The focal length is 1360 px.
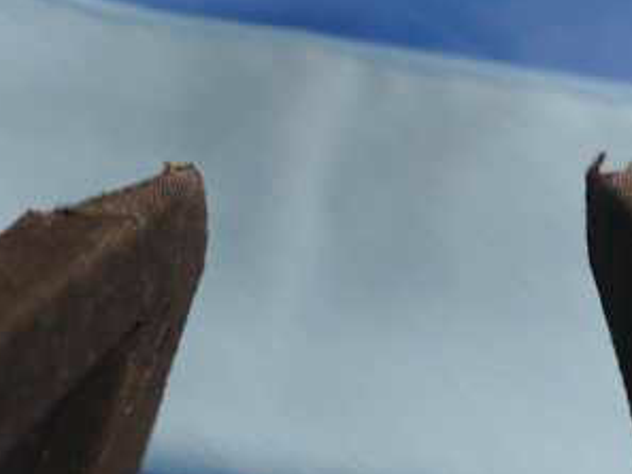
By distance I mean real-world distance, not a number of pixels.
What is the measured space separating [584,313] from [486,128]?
0.07 m

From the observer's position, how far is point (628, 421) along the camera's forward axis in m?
0.30

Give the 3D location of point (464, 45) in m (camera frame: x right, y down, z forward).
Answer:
(0.045, -0.058, 0.404)

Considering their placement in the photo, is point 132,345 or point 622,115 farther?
point 622,115

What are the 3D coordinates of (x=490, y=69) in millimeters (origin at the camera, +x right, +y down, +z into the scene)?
(51, -49, 390)

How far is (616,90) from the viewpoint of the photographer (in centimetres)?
38.2

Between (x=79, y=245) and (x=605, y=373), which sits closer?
(x=79, y=245)

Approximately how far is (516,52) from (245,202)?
97mm

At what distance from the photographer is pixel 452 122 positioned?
37.1cm

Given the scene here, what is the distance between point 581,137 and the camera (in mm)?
365

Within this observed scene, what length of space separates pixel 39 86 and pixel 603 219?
0.27 m

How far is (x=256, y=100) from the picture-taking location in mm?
390

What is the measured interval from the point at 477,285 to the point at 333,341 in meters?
0.04

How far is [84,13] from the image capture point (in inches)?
16.31

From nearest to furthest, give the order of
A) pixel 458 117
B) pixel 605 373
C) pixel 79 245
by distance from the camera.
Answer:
1. pixel 79 245
2. pixel 605 373
3. pixel 458 117

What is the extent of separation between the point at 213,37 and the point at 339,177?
2.84 inches

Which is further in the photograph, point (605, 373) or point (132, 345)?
point (605, 373)

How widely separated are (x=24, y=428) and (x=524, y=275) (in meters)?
0.23

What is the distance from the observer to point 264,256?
13.86 inches

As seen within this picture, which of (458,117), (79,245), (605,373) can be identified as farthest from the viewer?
(458,117)

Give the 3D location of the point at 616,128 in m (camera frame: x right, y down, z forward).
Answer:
(0.082, -0.030, 0.368)

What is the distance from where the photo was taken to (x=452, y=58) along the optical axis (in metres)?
0.40

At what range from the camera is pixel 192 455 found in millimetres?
320
